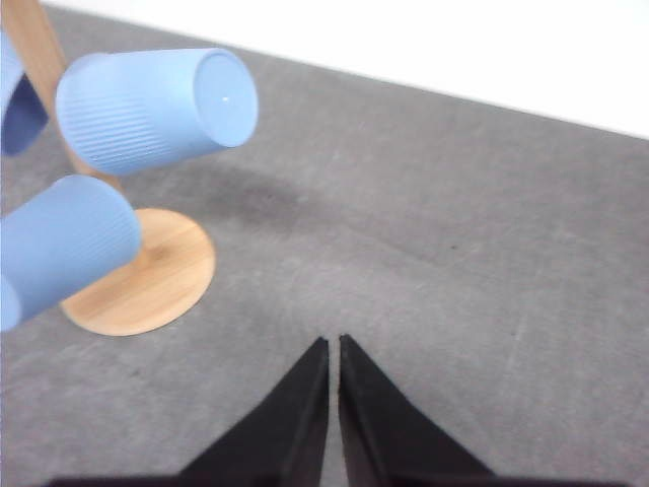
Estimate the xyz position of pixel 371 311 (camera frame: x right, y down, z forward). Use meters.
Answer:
(0.039, 0.071, 0.466)

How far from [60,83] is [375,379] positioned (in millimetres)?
287

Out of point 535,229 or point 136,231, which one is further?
point 535,229

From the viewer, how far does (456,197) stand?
57.7cm

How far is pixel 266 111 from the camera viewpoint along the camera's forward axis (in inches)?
25.90

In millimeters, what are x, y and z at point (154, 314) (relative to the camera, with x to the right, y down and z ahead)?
(-170, 68, 438)

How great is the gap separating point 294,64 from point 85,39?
336 millimetres

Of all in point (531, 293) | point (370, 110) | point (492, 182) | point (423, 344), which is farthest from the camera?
point (370, 110)

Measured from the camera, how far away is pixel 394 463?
0.069 metres

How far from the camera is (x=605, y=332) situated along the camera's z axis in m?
0.470

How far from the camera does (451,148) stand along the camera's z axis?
0.634 metres

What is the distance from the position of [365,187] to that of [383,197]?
2.8cm

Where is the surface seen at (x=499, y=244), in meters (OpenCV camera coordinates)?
(0.193, 0.002, 0.534)

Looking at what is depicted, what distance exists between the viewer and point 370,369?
104mm

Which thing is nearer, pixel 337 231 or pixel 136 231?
pixel 136 231

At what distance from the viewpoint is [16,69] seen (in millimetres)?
277

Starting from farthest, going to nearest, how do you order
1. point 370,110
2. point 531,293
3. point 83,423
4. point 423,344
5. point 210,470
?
point 370,110 → point 531,293 → point 423,344 → point 83,423 → point 210,470

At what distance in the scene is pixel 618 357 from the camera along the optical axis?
1.489 feet

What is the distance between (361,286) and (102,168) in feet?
0.888

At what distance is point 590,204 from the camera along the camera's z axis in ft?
1.916

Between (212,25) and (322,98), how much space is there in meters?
0.229

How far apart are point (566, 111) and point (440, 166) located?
9.06 inches

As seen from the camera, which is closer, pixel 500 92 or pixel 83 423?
pixel 83 423
